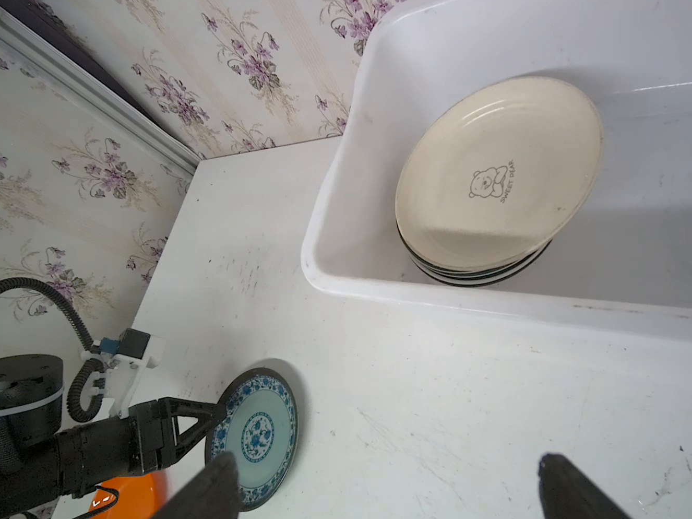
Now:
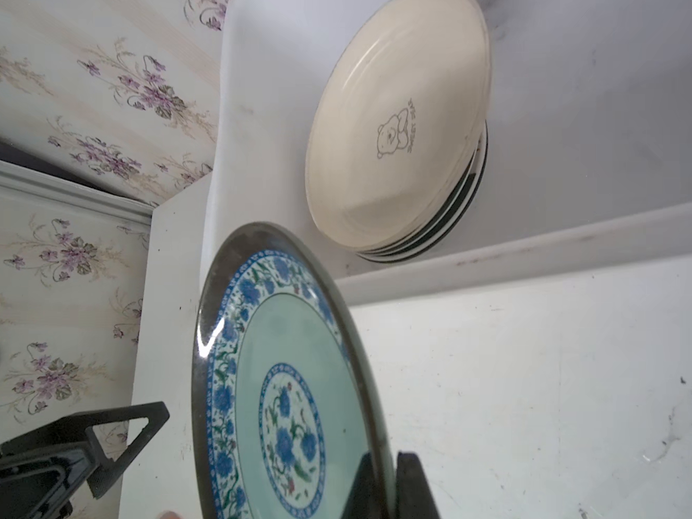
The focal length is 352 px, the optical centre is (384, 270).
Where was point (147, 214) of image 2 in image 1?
[193, 163]
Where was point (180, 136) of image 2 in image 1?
[260, 107]
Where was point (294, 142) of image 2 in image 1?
[391, 156]
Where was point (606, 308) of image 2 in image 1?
[631, 376]
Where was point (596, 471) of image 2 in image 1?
hidden
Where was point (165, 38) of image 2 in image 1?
[292, 26]
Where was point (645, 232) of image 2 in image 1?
out of view
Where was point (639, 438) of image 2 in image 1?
[637, 485]
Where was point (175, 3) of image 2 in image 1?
[316, 3]
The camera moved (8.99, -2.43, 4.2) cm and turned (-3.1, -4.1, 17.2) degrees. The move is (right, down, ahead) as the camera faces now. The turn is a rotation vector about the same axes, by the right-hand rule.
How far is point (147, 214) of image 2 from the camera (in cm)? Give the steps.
In image 1: (193, 163)
Lens distortion: small
Corrected for the turn = (193, 163) rotated by (3.1, 4.1, -17.2) degrees = (197, 203)
Parallax in x = 197 - 147 = 50 px
Pixels from centre = 197 - 384 = -187 px
Depth = (focal length * move right - pixels from centre * move ahead) / parallax = (352 * 8.99 - (-187) * 4.2) / 50 = (3164.48 - (-785.4)) / 50 = 3949.88 / 50 = 79.0 cm
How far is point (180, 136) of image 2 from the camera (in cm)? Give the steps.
In image 1: (260, 107)
Lens distortion: small, but non-square pixels can throw off triangulation
Estimated depth ≈ 59.1 cm
